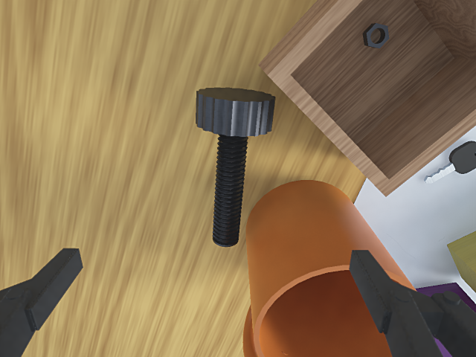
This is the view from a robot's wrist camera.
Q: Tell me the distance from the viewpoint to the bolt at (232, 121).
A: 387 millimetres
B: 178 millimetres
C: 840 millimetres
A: B: 178 millimetres
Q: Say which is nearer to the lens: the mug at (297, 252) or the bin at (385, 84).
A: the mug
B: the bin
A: A: the mug
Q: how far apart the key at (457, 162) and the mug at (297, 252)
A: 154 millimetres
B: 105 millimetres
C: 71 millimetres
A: A: 154 millimetres
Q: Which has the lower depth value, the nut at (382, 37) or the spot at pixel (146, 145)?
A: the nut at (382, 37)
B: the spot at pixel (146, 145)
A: A: the nut at (382, 37)
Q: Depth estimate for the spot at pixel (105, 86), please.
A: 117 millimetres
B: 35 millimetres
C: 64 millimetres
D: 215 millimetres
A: D: 215 millimetres
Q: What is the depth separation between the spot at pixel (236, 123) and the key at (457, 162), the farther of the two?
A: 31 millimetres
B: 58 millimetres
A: B: 58 millimetres
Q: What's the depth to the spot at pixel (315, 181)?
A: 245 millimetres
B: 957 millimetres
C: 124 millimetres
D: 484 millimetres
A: A: 245 millimetres
